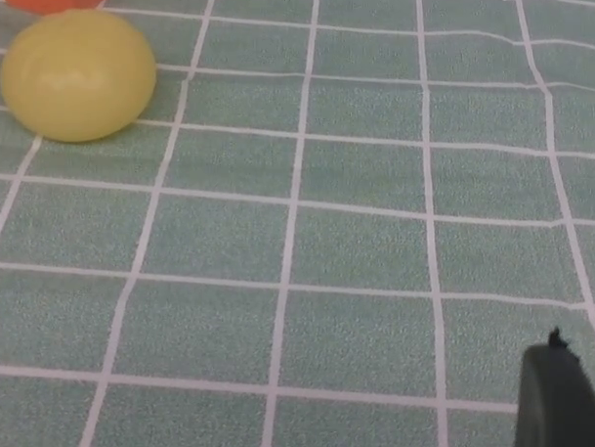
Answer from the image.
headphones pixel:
No headphones visible.
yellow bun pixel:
x=77, y=74
